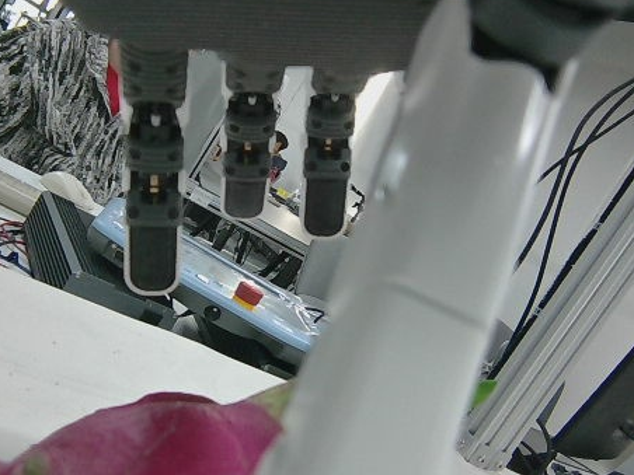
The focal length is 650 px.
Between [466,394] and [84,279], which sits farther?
[84,279]

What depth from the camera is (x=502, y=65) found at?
71mm

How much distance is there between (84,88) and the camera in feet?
4.798

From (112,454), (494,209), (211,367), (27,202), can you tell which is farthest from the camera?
(27,202)

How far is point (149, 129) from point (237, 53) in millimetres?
84

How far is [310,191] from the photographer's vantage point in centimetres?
21.8

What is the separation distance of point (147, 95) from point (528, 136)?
111 millimetres

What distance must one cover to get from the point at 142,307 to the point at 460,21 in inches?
22.95

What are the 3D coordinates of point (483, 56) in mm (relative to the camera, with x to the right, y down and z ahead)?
(18, -19, 71)

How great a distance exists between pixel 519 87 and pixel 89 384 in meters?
0.345

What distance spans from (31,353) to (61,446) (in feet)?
0.790

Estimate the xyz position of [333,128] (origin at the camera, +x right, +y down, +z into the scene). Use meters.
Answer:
(0.005, -0.033, 0.198)

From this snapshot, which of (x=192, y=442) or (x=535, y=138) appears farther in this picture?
(x=192, y=442)

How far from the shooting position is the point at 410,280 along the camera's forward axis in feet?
0.228

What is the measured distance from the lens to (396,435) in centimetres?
6.8

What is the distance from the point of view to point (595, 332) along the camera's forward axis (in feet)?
2.372

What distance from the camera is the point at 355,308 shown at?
7.1 cm

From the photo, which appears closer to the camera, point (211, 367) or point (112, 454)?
point (112, 454)

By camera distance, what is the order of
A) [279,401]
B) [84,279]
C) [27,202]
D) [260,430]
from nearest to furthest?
[260,430]
[279,401]
[84,279]
[27,202]

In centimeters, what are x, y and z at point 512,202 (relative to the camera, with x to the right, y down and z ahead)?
(2.1, -0.4, 7.1)

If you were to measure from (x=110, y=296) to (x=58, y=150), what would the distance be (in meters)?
0.958

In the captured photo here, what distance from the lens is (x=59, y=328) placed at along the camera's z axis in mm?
403

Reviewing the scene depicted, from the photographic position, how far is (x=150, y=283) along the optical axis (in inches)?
7.27
